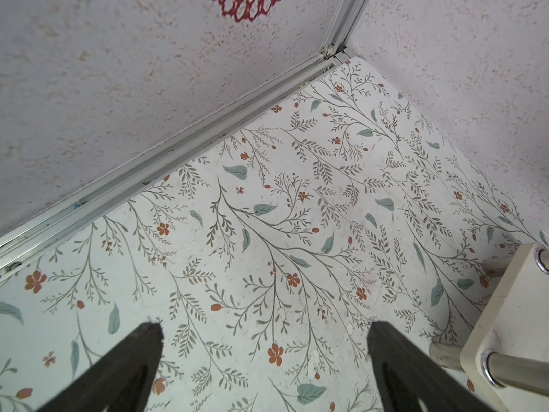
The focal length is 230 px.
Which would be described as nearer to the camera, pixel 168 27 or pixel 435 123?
pixel 168 27

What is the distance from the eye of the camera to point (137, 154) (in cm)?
32.8

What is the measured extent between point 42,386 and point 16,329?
0.05m

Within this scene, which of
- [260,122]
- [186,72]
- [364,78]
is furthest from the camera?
[364,78]

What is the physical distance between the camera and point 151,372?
0.277 feet

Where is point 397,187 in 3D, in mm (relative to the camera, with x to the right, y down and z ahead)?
(189, -27, 360)

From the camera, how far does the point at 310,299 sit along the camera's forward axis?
27.3 centimetres

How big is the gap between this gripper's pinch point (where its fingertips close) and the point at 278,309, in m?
0.18

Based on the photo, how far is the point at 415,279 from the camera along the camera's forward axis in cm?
31.3

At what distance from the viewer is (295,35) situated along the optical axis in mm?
394

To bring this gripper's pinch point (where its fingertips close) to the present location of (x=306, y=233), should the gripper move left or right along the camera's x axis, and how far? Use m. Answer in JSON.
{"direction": "right", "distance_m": 0.043}

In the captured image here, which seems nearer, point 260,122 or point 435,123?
point 260,122

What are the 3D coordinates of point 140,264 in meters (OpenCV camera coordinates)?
(-0.144, 0.058, 0.245)

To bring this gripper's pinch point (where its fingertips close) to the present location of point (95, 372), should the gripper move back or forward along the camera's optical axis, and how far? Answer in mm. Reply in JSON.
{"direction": "back", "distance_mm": 30}

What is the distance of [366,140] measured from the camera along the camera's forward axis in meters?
0.38

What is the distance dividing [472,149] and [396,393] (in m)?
0.50

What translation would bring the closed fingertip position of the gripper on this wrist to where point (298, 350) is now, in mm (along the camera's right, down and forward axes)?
(27, 97, 156)

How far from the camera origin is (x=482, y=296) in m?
0.33

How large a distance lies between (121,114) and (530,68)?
1.800 feet

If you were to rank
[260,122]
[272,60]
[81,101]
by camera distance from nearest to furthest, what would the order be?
[81,101]
[260,122]
[272,60]

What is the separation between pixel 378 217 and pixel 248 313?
0.22 metres

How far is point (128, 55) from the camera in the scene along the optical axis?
225 millimetres

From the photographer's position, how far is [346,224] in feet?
1.04

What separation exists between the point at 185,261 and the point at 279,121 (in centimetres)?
22.9

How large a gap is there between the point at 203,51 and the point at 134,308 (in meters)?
0.29

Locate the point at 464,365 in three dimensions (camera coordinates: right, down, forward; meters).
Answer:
(0.188, 0.148, 0.233)
